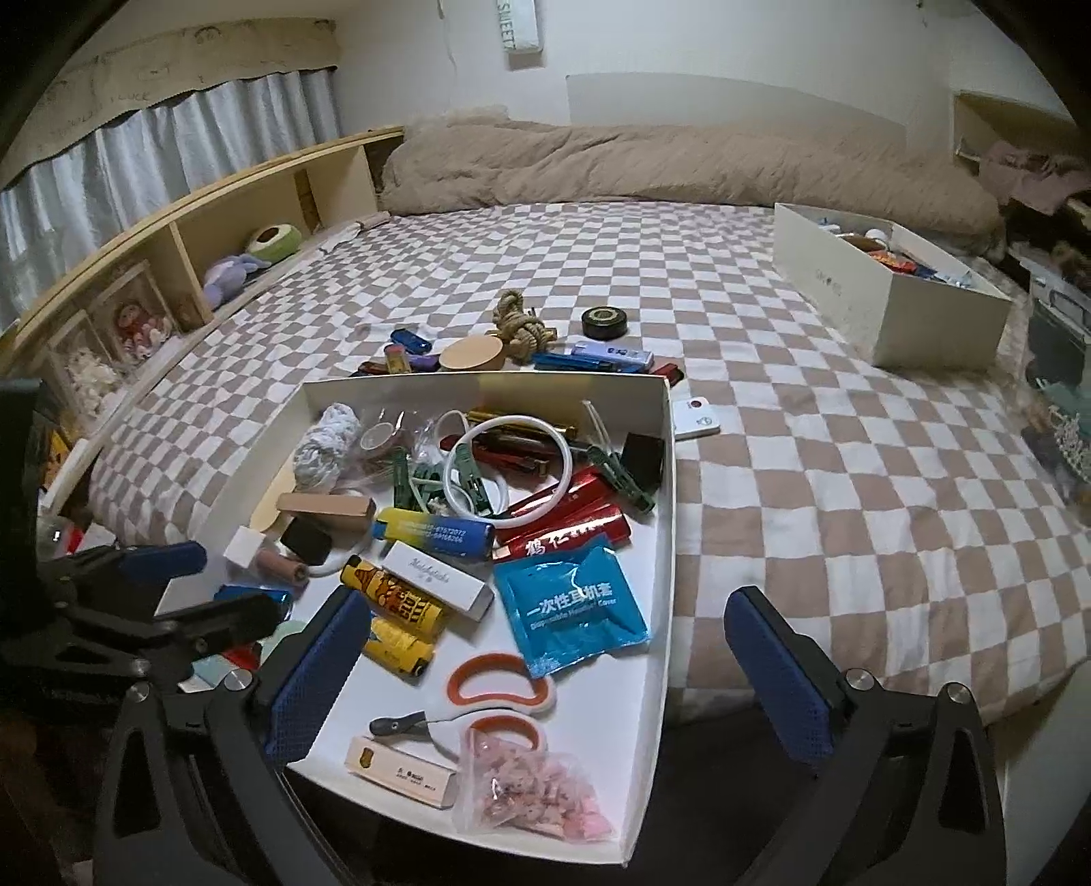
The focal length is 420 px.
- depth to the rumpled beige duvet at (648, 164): 87.7 centimeters
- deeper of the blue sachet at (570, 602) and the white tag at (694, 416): the white tag
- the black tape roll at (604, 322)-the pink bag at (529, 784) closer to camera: the pink bag
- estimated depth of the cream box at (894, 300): 30.0 centimeters
